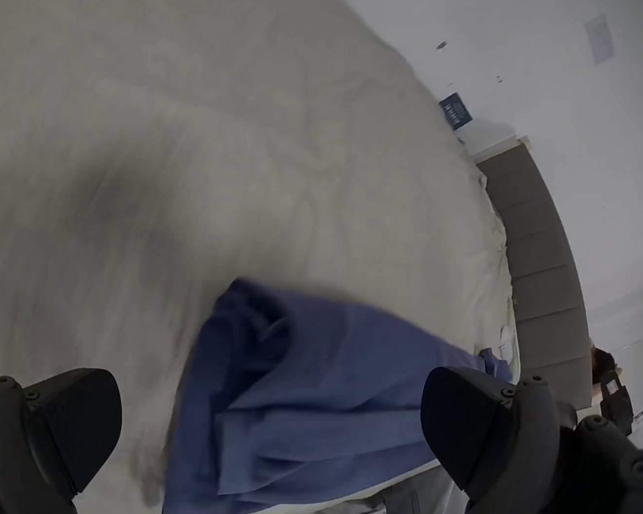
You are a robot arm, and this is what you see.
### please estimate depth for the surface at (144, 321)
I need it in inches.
The surface at (144, 321) sits about 3.9 inches away.

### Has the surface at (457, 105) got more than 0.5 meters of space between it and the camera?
Yes

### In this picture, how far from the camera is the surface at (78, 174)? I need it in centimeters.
The camera is 8.5 centimeters from the surface at (78, 174).

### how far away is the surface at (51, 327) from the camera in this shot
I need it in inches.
The camera is 2.7 inches from the surface at (51, 327).

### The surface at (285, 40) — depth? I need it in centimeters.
24.4 centimeters from the camera.

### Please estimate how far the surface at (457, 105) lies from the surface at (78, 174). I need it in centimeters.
136.7 centimeters

